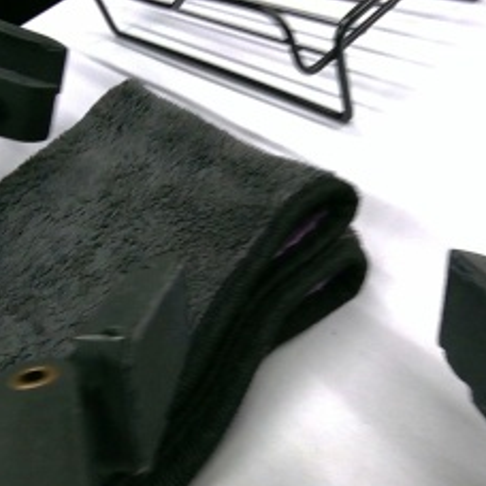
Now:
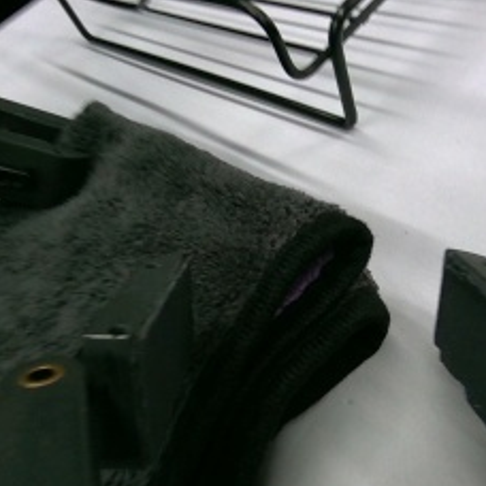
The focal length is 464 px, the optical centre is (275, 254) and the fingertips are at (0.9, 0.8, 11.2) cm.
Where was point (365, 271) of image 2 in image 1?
[350, 226]
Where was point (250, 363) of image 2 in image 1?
[254, 292]
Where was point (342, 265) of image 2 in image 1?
[333, 219]
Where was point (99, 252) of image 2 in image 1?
[130, 206]
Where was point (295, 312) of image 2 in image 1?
[294, 252]
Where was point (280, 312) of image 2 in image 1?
[280, 253]
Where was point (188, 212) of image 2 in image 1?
[207, 179]
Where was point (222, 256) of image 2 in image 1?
[236, 212]
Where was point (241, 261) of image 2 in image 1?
[252, 214]
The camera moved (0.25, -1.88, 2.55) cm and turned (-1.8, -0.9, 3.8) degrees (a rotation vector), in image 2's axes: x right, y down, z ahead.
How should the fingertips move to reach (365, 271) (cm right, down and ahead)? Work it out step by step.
Match in image 1: (350, 226)
Lens distortion: small
Without the rotation = (350, 226) rotated by (1.8, 0.9, -3.8) degrees = (355, 206)
Disparity in y = 206 - 271 = -65 px
Pixels from centre = 206 - 254 = -48 px
Depth = (focal length · move down - pixels from centre · move ahead) / disparity = (464 · (-1.88) - (-48) · 2.55) / (-65) = (-872.32 - (-122.4)) / (-65) = -749.92 / (-65) = 11.5 cm
Right of the camera = (x - centre x) · depth / focal length = (365 - 275) · 11.5 / 464 = 2.2 cm
Down from the camera = (y - centre y) · depth / focal length = (271 - 254) · 11.5 / 464 = 0.4 cm
From the fingertips = (right, down, depth) - fingertips = (2.2, 0.4, 11.5) - (0.9, 0.8, 11.2) = (1.3, -0.4, 0.3) cm
Between the fingers? yes
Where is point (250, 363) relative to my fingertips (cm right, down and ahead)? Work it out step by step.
Match in image 1: (254, 292)
Lens distortion: small
Without the rotation = (254, 292) rotated by (1.8, 0.9, -3.8) degrees = (263, 278)
Disparity in y = 278 - 363 = -85 px
Pixels from centre = 278 - 254 = 24 px
Depth = (focal length · move down - pixels from centre · move ahead) / disparity = (464 · (-1.88) - 24 · 2.55) / (-85) = (-872.32 - 61.2) / (-85) = -933.52 / (-85) = 11.0 cm
Right of the camera = (x - centre x) · depth / focal length = (250 - 275) · 11.0 / 464 = -0.6 cm
Down from the camera = (y - centre y) · depth / focal length = (363 - 254) · 11.0 / 464 = 2.6 cm
From the fingertips = (right, down, depth) - fingertips = (-0.6, 2.6, 11.0) - (0.9, 0.8, 11.2) = (-1.5, 1.8, -0.2) cm
Between the fingers? maybe
